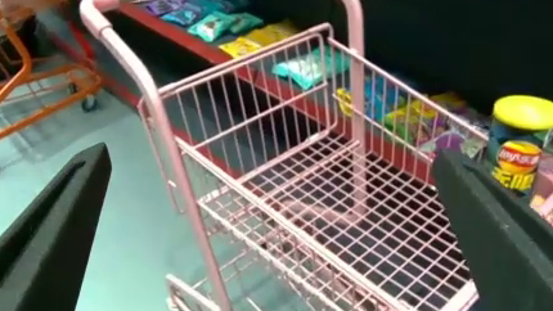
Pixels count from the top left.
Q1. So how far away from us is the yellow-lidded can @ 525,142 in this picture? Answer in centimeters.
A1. 48.6

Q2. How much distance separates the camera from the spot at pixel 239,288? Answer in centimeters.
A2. 114.2

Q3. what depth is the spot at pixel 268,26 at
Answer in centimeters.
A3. 132.8

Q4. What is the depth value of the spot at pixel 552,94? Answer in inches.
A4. 36.9

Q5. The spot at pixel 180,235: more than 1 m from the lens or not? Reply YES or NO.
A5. YES

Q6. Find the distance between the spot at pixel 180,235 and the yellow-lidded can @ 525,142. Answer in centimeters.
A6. 102.7

